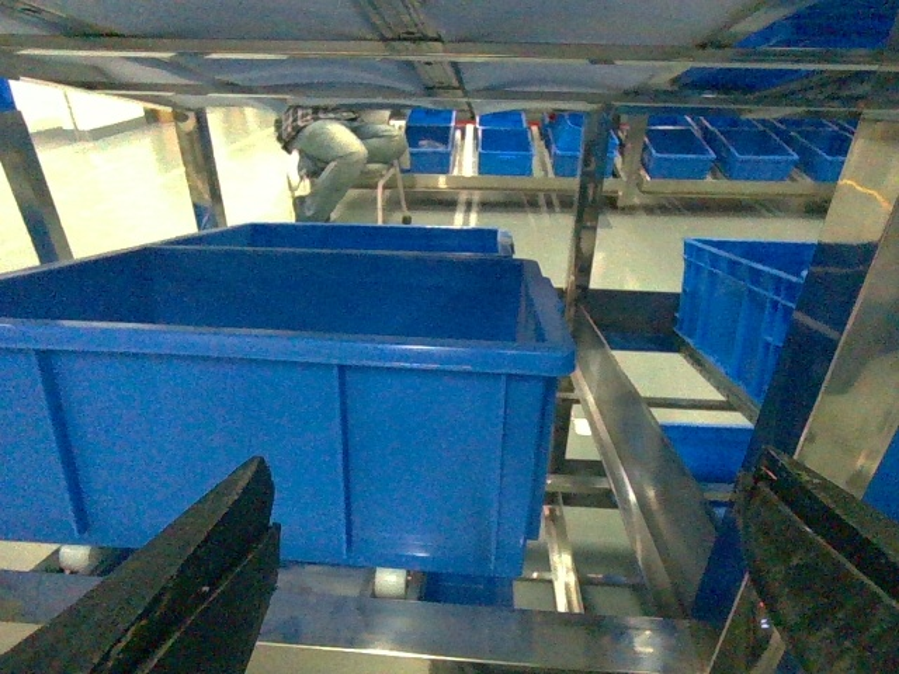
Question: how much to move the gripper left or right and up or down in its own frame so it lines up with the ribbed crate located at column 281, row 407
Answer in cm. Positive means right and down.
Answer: (-11.9, 13.9)

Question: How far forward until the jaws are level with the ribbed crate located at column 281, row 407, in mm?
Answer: 210

